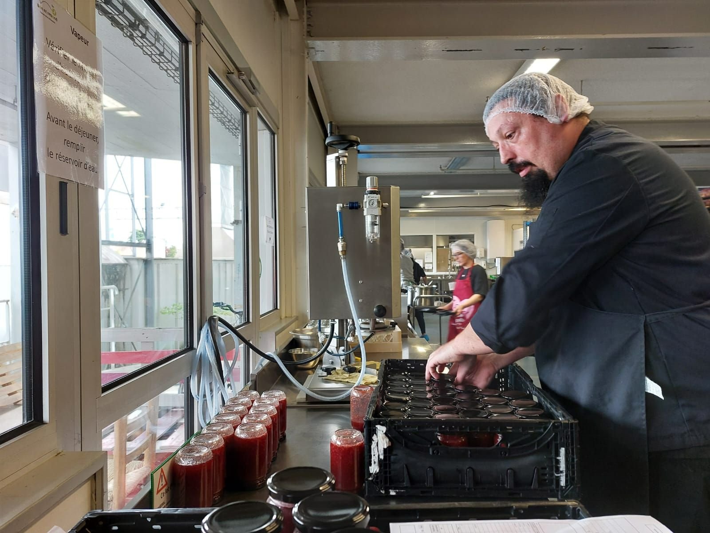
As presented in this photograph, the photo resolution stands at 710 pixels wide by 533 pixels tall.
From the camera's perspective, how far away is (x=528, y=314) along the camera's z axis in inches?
39.7

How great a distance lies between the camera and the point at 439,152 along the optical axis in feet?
18.7

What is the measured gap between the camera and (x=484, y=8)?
2.81 meters

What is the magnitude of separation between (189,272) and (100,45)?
794mm

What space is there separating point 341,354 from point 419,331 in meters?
5.50

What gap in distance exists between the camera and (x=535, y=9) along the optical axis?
279 cm

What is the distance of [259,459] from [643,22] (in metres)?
3.31

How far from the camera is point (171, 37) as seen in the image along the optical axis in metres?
1.55

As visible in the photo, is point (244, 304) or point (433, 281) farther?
point (433, 281)

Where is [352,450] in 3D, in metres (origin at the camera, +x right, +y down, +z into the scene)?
(-0.01, 0.37, 0.92)

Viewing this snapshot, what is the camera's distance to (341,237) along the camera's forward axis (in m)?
1.73

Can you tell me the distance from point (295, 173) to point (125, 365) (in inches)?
78.8

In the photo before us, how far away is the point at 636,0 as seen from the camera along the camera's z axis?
2.76 m

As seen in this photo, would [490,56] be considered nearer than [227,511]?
No

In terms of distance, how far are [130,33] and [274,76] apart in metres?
1.44

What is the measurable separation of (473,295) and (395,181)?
3011mm

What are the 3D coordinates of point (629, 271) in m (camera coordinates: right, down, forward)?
(0.62, 0.01, 1.01)

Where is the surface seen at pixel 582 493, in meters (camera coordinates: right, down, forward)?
(0.54, 0.53, 1.06)

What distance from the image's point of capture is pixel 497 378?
1388mm

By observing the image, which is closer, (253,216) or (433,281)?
(253,216)

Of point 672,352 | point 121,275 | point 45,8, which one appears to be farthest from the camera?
point 121,275

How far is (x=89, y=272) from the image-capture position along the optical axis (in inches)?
37.0

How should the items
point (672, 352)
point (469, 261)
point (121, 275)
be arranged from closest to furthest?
point (672, 352)
point (121, 275)
point (469, 261)
